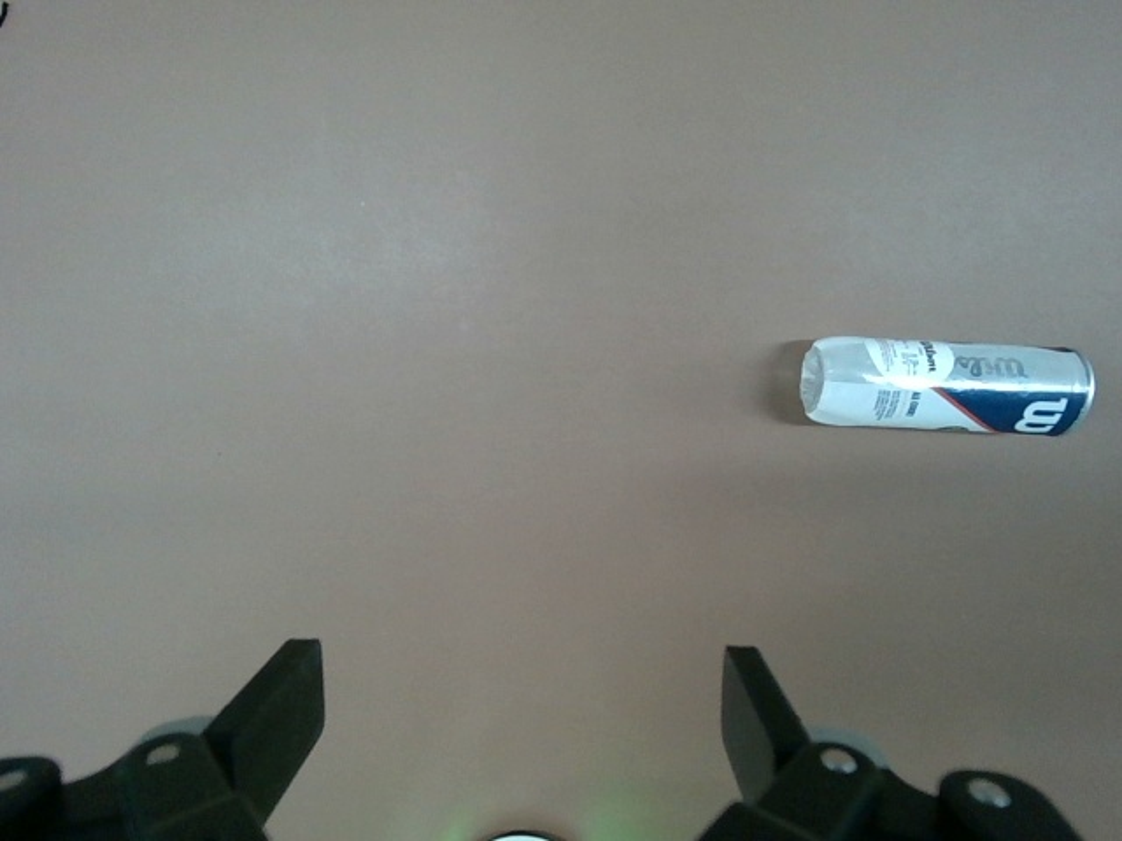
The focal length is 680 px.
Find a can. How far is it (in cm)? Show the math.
Pixel: (905, 384)
Edges: (945, 430), (949, 343)
Size in pixels = sqrt((949 - 945)**2 + (430 - 343)**2) = 87 px
Actual size ~ 7.1 cm
Depth = focal length * actual size / size in pixels = 680 * 7.1 / 87 = 55.5 cm
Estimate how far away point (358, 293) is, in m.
0.612
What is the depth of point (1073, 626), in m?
0.646
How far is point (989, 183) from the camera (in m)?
0.577
